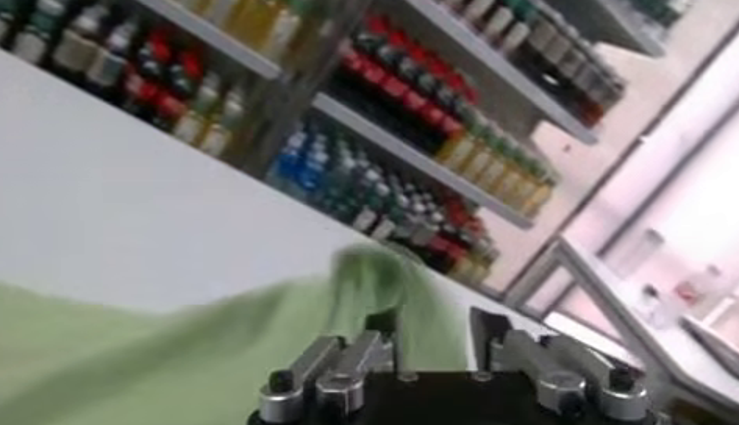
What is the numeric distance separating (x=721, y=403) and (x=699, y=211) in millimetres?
1907

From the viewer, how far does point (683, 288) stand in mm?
1317

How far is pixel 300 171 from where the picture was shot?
1.442 metres

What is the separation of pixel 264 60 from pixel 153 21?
0.345 metres

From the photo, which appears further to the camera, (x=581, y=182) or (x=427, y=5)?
(x=581, y=182)

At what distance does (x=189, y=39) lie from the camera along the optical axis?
136.6cm

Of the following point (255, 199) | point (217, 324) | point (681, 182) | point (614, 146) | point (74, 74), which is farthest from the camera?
point (681, 182)

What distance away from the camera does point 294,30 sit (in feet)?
4.180

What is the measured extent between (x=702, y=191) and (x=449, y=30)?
2.063 m

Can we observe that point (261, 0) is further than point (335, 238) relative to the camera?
Yes

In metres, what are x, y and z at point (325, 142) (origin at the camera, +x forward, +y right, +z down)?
(1.588, -0.131, -0.213)

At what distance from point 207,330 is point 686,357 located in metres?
1.337

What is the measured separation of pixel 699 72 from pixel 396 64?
916 millimetres

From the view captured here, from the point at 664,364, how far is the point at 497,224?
873mm

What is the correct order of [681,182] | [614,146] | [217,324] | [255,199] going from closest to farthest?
[217,324], [255,199], [614,146], [681,182]

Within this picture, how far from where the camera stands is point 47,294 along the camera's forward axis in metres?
0.290

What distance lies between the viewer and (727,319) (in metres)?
3.083

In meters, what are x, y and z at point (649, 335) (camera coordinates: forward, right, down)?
(1.228, 0.689, 0.302)

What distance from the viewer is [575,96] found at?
159.3 centimetres

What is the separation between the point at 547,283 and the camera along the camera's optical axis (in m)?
2.774

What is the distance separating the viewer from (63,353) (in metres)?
0.265

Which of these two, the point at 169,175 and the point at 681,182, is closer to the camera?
the point at 169,175

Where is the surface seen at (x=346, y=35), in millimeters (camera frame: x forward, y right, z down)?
(1193, -53, -412)
